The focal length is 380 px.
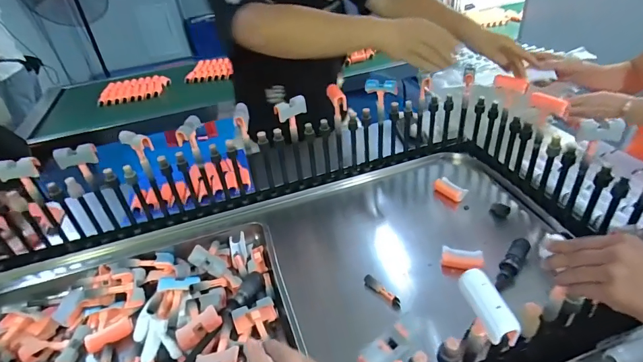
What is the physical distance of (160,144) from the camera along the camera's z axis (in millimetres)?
1250

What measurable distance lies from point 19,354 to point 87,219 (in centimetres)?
29.9

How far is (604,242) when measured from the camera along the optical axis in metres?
0.374

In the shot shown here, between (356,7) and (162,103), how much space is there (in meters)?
1.131

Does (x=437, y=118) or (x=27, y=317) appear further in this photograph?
(x=437, y=118)

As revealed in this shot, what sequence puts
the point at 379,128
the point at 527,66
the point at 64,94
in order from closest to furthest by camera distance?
1. the point at 527,66
2. the point at 379,128
3. the point at 64,94

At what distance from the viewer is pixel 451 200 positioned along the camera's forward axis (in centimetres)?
90.7

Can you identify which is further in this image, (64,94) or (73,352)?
(64,94)

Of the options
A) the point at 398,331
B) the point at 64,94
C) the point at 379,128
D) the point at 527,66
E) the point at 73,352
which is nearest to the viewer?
the point at 398,331

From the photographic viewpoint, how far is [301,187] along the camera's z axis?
3.256 feet

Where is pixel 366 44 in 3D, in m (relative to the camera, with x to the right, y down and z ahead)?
(0.095, -0.285, 0.787)

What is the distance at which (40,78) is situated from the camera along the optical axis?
91.09 inches

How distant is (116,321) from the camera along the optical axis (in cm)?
71.4

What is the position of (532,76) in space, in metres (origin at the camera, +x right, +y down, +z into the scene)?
(0.473, -0.234, 0.847)

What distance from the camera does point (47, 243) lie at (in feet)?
2.867

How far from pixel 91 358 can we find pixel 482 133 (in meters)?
0.990

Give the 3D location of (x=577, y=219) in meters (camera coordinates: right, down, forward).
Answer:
(0.532, 0.080, 0.781)

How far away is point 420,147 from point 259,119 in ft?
1.625

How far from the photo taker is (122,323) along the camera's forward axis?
0.701 metres

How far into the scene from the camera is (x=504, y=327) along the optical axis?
37.4cm

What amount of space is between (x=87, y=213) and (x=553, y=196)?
1.036 m

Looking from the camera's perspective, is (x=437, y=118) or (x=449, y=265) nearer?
(x=449, y=265)

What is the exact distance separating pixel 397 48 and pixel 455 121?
0.334 meters
